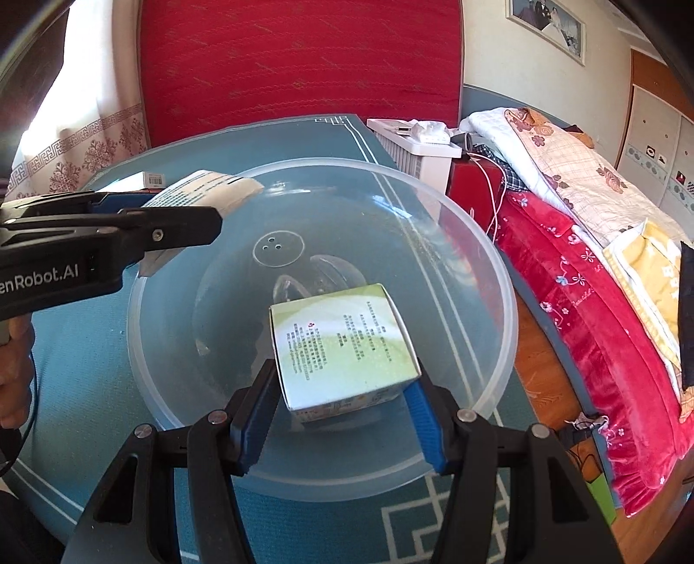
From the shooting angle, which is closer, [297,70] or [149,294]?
[149,294]

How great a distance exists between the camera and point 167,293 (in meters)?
0.14

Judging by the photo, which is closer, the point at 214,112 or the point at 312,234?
the point at 312,234

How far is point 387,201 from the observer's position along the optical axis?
0.20 m

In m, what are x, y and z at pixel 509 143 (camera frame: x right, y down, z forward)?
(0.848, -0.775, 0.979)

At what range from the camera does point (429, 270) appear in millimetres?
178

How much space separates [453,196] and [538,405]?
2.911 ft

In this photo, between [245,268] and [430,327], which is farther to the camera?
[245,268]

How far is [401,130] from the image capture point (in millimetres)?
897

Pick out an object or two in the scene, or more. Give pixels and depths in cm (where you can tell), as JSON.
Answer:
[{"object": "clear round plastic bowl", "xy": [499, 278]}, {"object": "green-white carton", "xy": [343, 343], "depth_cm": 9.7}]

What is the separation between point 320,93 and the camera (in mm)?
1021

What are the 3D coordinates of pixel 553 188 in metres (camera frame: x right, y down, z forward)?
(0.963, -0.493, 0.848)

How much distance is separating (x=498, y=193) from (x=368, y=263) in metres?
1.13

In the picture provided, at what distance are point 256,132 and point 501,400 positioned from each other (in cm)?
58.5

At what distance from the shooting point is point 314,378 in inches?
3.56

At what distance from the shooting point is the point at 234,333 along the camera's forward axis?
0.489 feet

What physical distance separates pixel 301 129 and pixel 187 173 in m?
0.24

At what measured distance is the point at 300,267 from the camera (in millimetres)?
182
